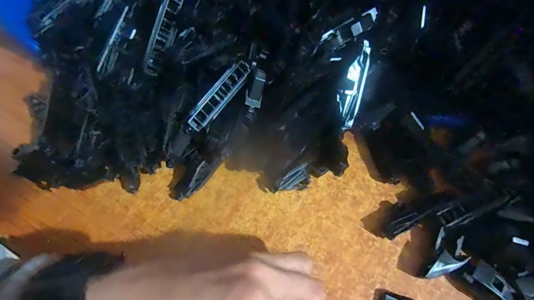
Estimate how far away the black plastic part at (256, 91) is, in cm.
25.8
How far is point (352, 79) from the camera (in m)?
0.260
